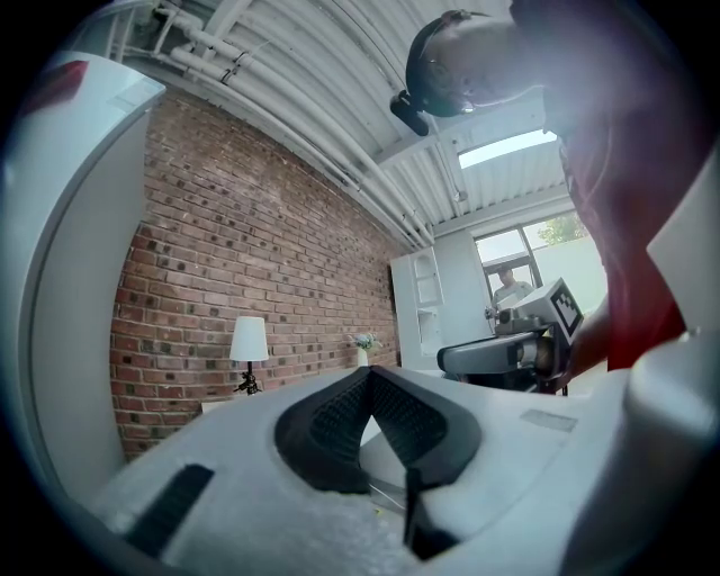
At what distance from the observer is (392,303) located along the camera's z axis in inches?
78.31

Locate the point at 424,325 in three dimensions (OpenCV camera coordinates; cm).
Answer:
(90.4, 58.4, 230.8)

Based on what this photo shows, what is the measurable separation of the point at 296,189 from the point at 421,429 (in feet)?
4.789

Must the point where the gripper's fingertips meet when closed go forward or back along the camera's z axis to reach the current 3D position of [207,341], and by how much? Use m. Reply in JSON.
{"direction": "forward", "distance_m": 0.464}

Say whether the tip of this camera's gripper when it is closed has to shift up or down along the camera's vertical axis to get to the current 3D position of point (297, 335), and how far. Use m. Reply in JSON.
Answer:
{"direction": "down", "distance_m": 0.248}

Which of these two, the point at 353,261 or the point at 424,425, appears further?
the point at 353,261

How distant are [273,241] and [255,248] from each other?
12.9 centimetres

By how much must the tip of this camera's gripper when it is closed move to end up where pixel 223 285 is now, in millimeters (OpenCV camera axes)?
(-664, -51, 573)

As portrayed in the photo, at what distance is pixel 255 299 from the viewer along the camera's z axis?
31.59 inches

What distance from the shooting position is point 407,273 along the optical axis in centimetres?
188.7

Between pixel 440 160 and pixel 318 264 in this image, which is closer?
pixel 318 264

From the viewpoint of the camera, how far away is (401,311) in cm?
186.3

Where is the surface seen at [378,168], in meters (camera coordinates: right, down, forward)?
(0.164, -1.101, 1.419)

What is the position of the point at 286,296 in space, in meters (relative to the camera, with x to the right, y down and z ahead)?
(-0.438, 0.068, 0.949)

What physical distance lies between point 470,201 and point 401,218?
1.346m

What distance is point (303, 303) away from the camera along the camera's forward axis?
1.032 metres

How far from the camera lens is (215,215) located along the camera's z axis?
0.684 metres

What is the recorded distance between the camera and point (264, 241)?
0.902m

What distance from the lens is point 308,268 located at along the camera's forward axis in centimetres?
112.6

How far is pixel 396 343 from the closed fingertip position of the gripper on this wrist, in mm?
1890

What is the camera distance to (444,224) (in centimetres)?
278.1

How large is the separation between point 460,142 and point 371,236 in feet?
4.918

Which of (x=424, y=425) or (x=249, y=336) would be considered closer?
(x=424, y=425)

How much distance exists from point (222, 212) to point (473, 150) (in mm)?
2020

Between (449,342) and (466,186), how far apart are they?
2408 mm

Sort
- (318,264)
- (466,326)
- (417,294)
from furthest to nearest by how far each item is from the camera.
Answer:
(466,326)
(417,294)
(318,264)

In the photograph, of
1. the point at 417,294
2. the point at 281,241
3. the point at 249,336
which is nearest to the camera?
the point at 249,336
